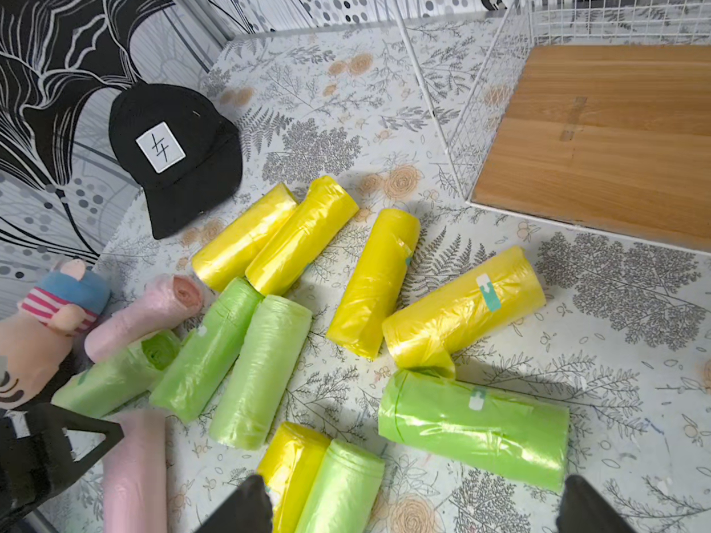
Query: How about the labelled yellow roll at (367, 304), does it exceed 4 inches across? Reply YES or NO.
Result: NO
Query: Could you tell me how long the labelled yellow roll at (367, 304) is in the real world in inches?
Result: 5.1
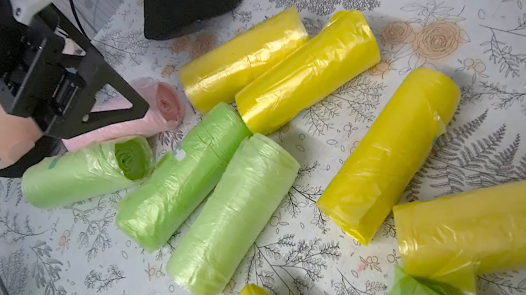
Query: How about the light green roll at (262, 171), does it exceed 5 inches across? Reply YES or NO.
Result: NO
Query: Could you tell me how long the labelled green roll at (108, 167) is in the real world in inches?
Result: 5.9
